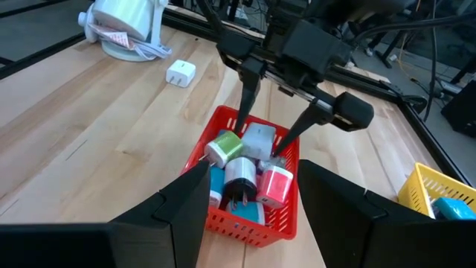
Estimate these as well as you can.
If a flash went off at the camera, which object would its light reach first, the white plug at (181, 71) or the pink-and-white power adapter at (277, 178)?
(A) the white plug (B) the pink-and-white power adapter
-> B
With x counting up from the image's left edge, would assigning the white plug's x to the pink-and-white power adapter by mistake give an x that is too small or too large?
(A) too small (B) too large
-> A
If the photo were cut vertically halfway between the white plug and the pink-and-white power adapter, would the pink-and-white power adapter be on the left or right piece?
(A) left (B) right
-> B
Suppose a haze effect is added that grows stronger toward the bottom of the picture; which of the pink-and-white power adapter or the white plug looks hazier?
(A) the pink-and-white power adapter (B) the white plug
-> A
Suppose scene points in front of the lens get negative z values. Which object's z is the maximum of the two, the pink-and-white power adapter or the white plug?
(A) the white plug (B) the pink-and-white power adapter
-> B
